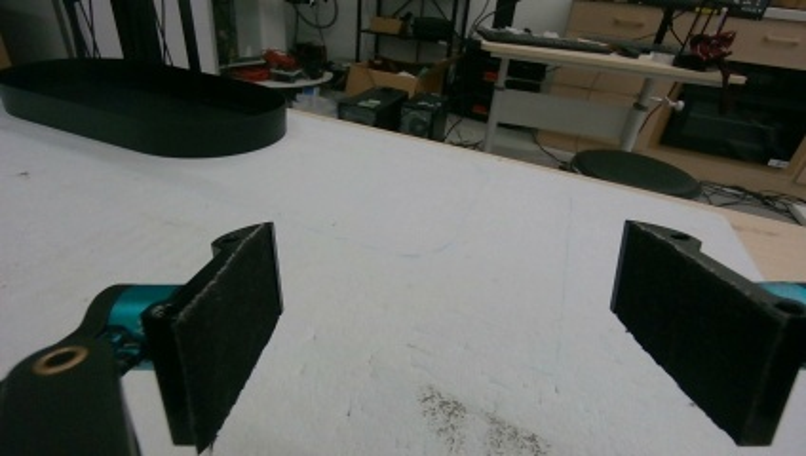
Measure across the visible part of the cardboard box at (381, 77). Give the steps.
Real span ≈ 61.4 cm
Edges: (348, 79), (443, 76)
Span in pixels = √((443 - 348)² + (79 - 76)²) = 95 px
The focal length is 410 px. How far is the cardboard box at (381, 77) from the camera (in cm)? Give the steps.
Depth = focal length × real span / span in pixels = 410 × 61.4 / 95 = 265.0 cm
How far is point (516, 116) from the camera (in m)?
1.813
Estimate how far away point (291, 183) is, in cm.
31.7
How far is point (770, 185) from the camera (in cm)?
212.0
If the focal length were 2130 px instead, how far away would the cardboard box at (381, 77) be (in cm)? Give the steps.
Depth = focal length × real span / span in pixels = 2130 × 61.4 / 95 = 1376.7 cm
